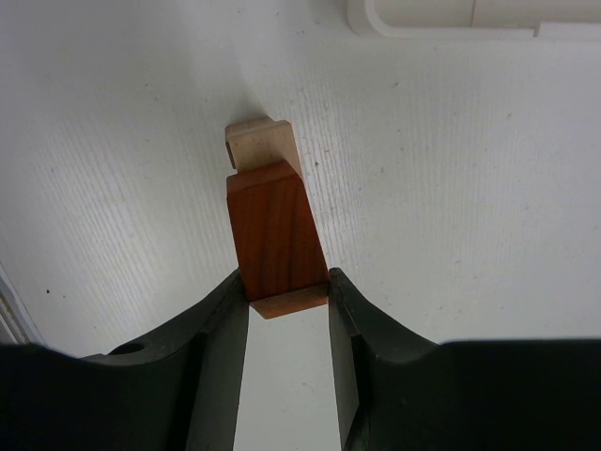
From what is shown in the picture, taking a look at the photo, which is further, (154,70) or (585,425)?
(154,70)

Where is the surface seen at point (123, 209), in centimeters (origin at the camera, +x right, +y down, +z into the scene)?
(-11.7, -1.2, 24.1)

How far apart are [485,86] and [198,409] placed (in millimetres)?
271

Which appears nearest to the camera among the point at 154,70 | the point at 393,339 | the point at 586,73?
the point at 393,339

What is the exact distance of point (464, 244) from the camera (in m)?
0.30

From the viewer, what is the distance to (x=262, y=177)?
152mm

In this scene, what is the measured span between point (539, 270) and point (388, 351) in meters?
0.33

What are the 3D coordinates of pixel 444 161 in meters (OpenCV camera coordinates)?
(0.105, -0.049, 0.272)

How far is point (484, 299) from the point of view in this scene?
1.084ft

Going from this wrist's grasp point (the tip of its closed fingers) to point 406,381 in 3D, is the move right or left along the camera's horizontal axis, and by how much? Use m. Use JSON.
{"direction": "right", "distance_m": 0.018}

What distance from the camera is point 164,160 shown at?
234mm

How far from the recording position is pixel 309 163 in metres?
0.25

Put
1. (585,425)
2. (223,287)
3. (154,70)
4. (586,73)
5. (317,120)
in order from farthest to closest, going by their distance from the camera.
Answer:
(586,73) → (317,120) → (154,70) → (223,287) → (585,425)

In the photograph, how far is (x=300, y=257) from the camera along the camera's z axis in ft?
0.45

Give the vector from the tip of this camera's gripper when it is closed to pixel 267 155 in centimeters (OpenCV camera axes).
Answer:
(-1.1, -5.2, 2.0)

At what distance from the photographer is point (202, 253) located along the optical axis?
10.34 inches

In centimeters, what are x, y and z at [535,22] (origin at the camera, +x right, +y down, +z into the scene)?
(15.5, -13.7, 24.4)

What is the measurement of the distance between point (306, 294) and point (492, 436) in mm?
112

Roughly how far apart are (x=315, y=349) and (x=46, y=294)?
0.674 feet

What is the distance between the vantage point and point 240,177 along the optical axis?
0.16 metres

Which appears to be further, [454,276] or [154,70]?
[454,276]

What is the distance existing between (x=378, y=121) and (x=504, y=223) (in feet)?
0.47

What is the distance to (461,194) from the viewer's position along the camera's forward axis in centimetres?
28.5

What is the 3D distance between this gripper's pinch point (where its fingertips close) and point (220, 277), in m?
0.14

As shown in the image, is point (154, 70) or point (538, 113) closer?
point (154, 70)

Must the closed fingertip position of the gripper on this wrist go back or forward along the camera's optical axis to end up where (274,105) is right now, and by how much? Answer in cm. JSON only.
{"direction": "forward", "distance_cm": 8.6}

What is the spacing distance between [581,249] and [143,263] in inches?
14.58
